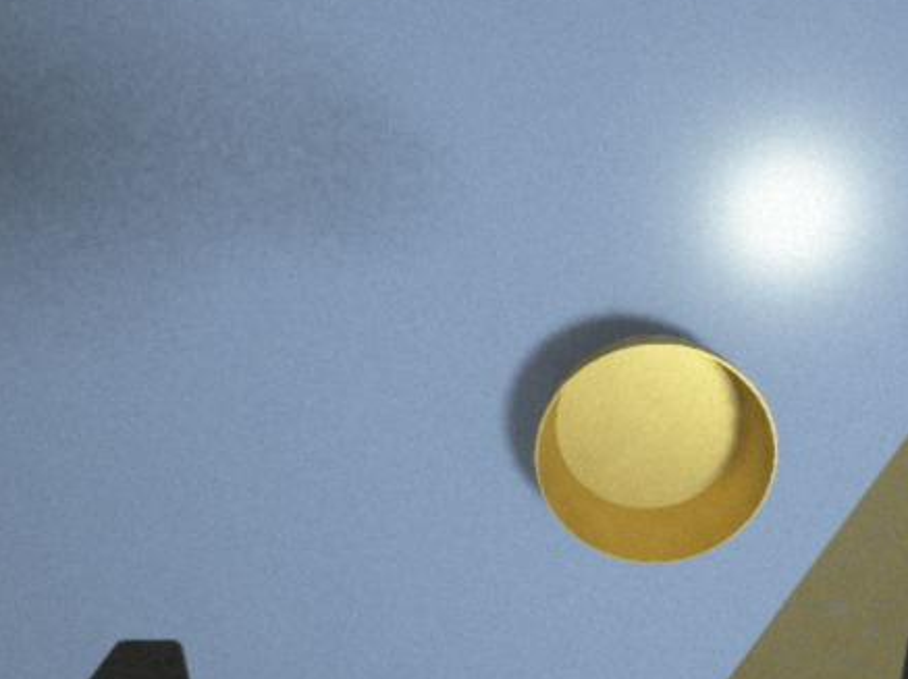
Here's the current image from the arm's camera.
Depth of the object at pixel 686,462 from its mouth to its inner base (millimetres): 47 millimetres
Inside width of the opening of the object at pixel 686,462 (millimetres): 120 millimetres
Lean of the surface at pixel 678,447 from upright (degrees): 90°
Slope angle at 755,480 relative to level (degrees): 83°
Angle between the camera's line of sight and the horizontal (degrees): 72°
